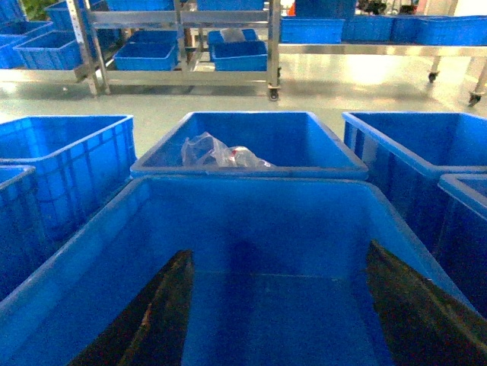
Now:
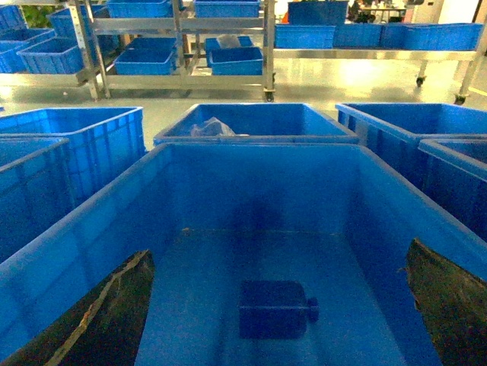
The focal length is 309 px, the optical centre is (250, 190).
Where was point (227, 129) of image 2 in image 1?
[220, 145]
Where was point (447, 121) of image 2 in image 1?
[465, 135]
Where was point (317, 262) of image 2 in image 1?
[315, 321]
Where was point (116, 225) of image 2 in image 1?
[62, 307]
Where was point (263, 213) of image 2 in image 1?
[255, 255]
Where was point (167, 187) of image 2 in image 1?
[144, 228]
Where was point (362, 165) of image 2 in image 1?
[371, 211]
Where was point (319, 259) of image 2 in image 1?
[318, 316]
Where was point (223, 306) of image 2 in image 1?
out of view
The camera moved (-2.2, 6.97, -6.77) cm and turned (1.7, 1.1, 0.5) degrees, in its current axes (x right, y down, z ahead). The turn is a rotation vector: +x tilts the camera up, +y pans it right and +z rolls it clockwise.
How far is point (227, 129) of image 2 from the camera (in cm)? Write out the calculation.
Match in image 1: (220, 145)
Lens distortion: small
Corrected for the turn = (220, 145) rotated by (-1.7, -1.1, -0.5) degrees = (214, 155)
Shift in y = 155 - 129 = 26 px
Pixels from centre = 155 - 190 = -35 px
Depth = (focal length * move down - pixels from centre * move ahead) / shift = (309 * 6.97 - (-35) * (-6.77)) / 26 = (2153.73 - 236.95) / 26 = 1916.78 / 26 = 73.7 cm
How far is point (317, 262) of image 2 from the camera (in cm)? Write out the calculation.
Match in image 1: (315, 321)
Lens distortion: small
Corrected for the turn = (315, 321) rotated by (-1.7, -1.1, -0.5) degrees = (311, 331)
Shift in y = 331 - 262 = 69 px
Pixels from centre = 331 - 190 = 141 px
Depth = (focal length * move down - pixels from centre * move ahead) / shift = (309 * 6.97 - 141 * (-6.77)) / 69 = (2153.73 - (-954.57)) / 69 = 3108.3 / 69 = 45.0 cm
